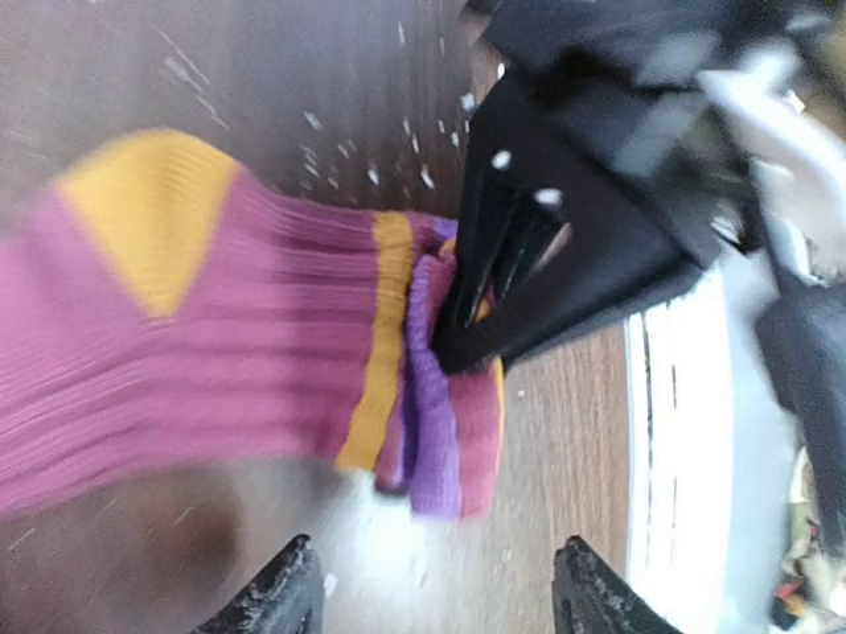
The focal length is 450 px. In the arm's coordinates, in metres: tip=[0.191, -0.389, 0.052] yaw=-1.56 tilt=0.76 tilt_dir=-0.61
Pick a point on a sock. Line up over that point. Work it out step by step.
Sock: at (194, 316)
Spot straight below the gripper: (371, 518)
Gap right in the picture ≈ -0.055 m
Gap up in the picture ≈ 0.059 m
Picture right, in the arm's axes = (cos(yaw), sin(yaw)) = (cos(-1.56), sin(-1.56)) = (0.011, -1.000)
Picture up, in the arm's axes = (-sin(yaw), cos(yaw)) = (1.000, 0.011)
Move = gap right × picture right + gap up × picture up = -0.055 × (0.011, -1.000) + 0.059 × (1.000, 0.011) = (0.058, 0.056) m
Target = tip + move = (0.191, -0.389) + (0.058, 0.056) = (0.249, -0.333) m
Length of the move = √(0.058² + 0.056²) = 0.081 m
Lined up before moving (within 0.02 m)? 0.081 ≥ 0.02, so no
